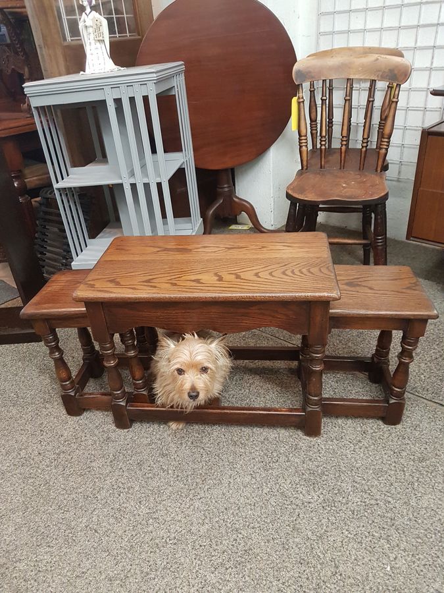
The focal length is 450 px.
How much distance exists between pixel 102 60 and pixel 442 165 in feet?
4.43

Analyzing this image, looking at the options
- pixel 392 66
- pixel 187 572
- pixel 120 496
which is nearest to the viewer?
pixel 187 572

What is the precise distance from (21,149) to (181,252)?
4.64 feet

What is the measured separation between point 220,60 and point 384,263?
126cm

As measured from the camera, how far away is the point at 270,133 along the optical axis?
2350 mm

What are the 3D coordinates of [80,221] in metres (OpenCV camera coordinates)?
(-0.66, -0.35, 2.11)

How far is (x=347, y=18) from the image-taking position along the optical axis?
2.26m

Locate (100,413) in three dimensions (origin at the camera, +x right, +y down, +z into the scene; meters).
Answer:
(-0.42, 0.40, 1.55)

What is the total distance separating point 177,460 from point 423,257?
1.68 metres

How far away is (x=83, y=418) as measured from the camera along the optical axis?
1.54m

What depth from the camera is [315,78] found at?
1891 millimetres

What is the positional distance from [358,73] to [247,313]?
4.11ft

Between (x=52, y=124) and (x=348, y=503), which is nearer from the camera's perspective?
(x=348, y=503)

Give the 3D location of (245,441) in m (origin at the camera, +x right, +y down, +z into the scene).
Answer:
(0.07, 0.45, 1.38)

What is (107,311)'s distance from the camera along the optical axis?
1263mm

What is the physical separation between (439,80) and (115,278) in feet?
5.96

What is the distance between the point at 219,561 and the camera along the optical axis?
1077 mm

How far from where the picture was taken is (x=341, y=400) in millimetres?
1387

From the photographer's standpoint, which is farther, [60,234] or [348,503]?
[60,234]

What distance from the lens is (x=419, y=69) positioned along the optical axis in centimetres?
213

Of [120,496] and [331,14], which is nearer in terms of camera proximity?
[120,496]

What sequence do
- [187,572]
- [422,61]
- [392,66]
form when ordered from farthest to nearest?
[422,61], [392,66], [187,572]

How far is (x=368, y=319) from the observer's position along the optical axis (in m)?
1.26
